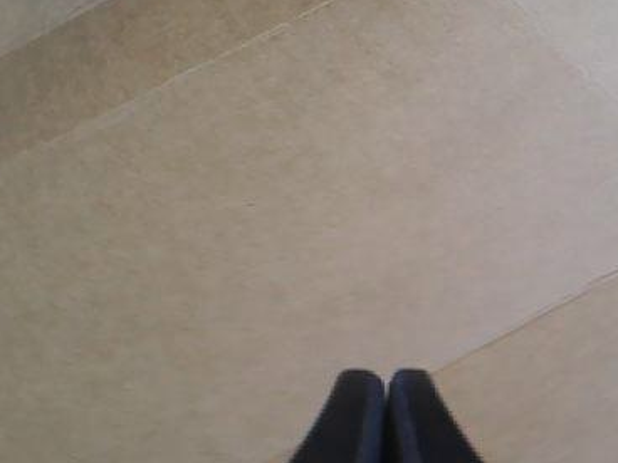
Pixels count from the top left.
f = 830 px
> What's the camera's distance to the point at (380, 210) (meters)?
About 0.288 meters from the camera.
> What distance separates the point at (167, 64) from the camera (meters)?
It's roughly 0.376 meters from the lens.
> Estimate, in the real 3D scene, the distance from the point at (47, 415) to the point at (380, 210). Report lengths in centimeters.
Around 12.9 centimeters.
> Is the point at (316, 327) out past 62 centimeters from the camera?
No.
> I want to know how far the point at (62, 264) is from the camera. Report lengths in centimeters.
Maybe 32.1 centimeters.
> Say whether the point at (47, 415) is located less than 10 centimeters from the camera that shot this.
No.
